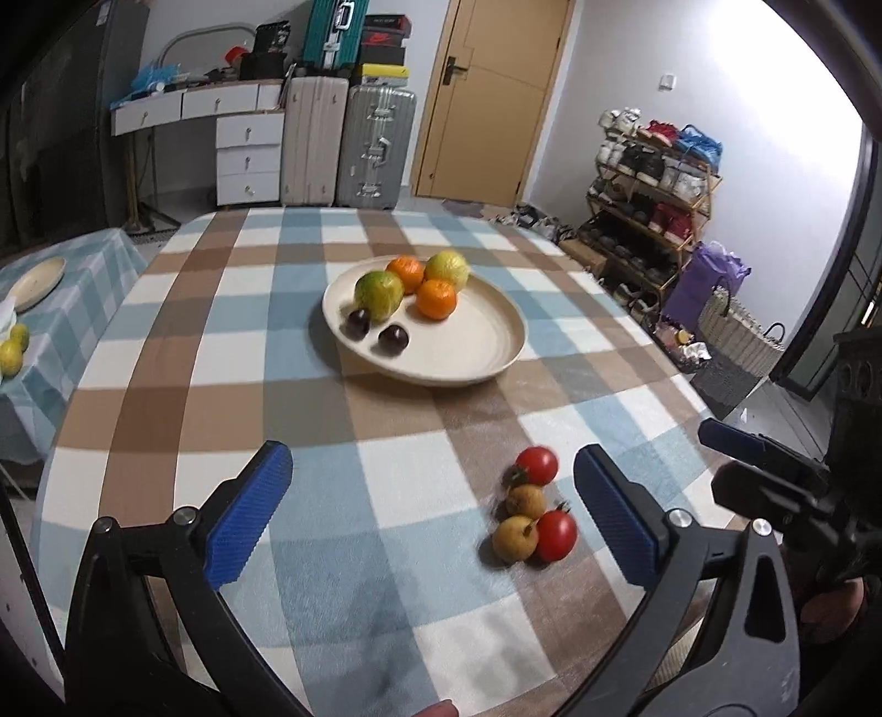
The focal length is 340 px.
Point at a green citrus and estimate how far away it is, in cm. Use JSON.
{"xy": [378, 292], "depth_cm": 29.3}
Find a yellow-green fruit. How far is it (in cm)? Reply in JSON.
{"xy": [446, 268], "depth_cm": 35.3}
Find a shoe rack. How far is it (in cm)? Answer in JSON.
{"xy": [651, 182], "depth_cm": 122.0}
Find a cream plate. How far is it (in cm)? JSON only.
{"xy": [496, 353], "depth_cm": 32.2}
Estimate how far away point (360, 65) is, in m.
1.264
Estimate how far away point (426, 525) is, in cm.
18.7
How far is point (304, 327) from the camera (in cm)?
30.3
